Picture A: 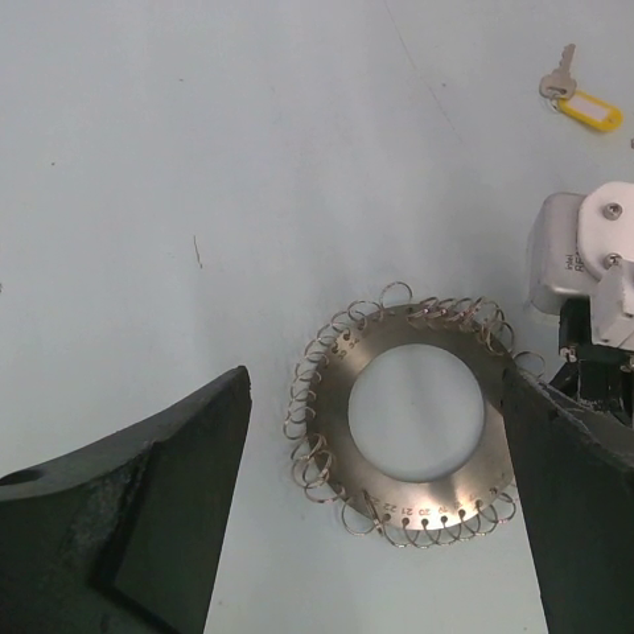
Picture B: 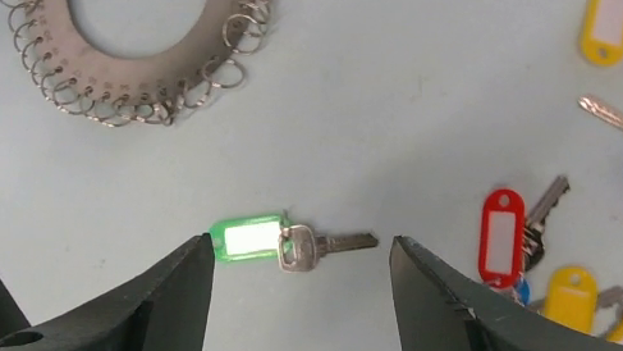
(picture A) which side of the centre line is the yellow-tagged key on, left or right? right
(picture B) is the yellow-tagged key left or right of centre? right
